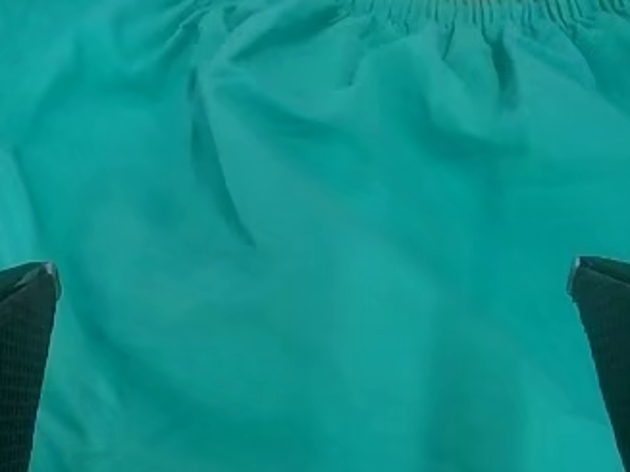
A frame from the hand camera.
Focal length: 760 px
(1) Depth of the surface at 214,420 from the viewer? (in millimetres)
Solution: around 161 mm
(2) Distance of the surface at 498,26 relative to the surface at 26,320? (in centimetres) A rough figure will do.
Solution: around 18 cm
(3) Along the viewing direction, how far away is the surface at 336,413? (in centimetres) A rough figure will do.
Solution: around 16 cm
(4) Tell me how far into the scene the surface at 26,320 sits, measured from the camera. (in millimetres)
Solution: around 91 mm
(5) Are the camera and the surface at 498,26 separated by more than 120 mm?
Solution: yes
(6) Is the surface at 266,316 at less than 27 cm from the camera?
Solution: yes
